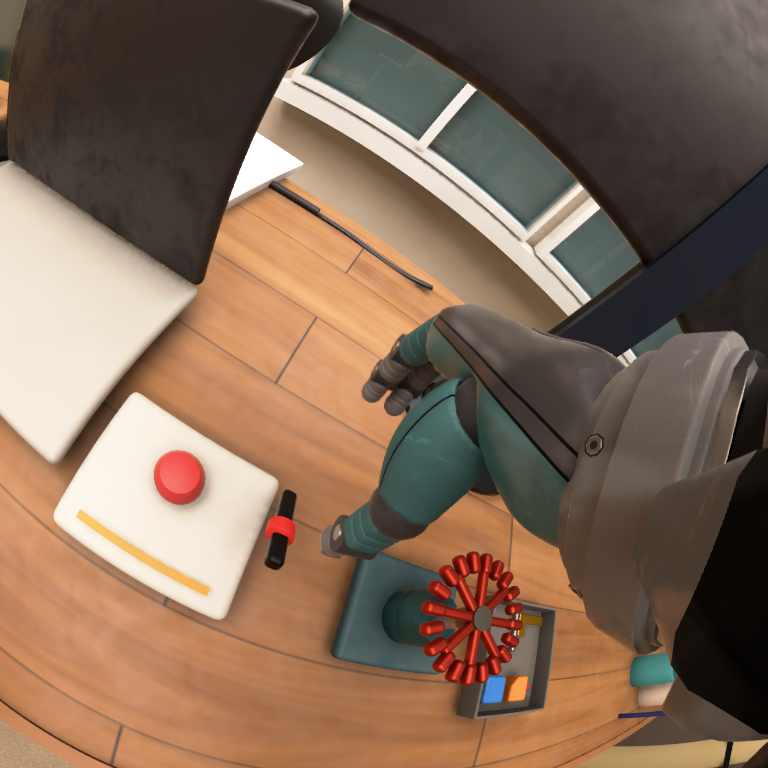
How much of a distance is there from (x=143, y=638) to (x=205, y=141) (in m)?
0.375

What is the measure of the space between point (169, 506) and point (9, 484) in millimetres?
154

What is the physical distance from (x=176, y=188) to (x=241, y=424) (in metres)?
0.223

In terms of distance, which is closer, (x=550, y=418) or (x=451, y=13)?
(x=550, y=418)

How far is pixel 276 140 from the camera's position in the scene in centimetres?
96.2

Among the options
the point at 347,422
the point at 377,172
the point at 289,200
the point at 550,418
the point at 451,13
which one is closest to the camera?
the point at 550,418

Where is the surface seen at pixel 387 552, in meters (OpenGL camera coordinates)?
(0.004, -0.170, -0.317)

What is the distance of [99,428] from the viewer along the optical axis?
218 millimetres

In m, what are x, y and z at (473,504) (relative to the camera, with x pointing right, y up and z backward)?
(0.116, -0.157, -0.416)

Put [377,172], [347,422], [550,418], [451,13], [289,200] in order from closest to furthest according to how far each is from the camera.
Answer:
[550,418], [451,13], [347,422], [289,200], [377,172]

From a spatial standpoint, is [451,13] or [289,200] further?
[289,200]

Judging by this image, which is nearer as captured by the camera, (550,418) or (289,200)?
(550,418)

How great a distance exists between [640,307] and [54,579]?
602 millimetres

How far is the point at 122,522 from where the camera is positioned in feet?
0.581

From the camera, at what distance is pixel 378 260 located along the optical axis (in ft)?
1.894

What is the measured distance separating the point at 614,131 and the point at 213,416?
0.449 meters

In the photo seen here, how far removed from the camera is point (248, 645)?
20.2 centimetres

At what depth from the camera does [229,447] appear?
0.930 feet

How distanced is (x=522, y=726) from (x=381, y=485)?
1.595 ft

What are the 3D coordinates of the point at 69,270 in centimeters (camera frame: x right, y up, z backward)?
(-30.4, 11.0, -21.8)

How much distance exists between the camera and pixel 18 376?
158mm

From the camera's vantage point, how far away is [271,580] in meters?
0.244

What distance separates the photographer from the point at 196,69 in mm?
141
